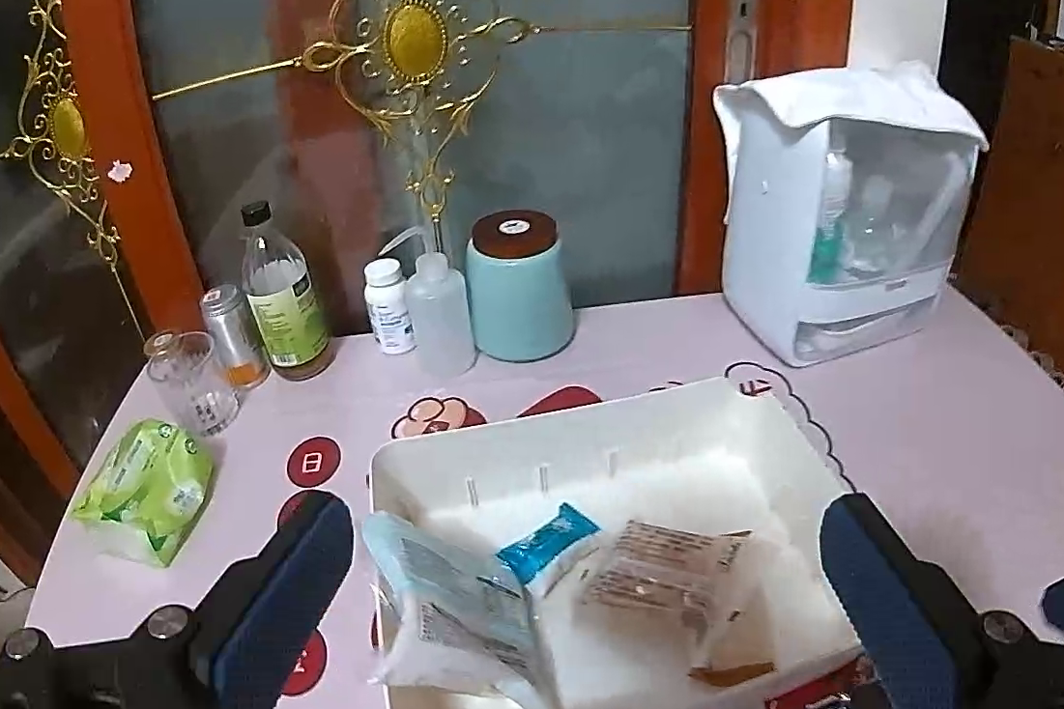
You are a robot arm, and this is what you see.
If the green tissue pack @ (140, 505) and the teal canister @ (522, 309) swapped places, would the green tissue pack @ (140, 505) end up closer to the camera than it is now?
no

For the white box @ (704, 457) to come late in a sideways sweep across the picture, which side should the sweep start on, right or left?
left

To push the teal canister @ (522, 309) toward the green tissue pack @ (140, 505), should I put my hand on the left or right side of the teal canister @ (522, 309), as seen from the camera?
right

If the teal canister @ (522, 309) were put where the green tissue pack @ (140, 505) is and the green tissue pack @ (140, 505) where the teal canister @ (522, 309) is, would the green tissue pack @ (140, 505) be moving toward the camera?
no

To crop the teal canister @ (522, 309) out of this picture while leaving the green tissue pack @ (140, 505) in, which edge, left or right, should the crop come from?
right

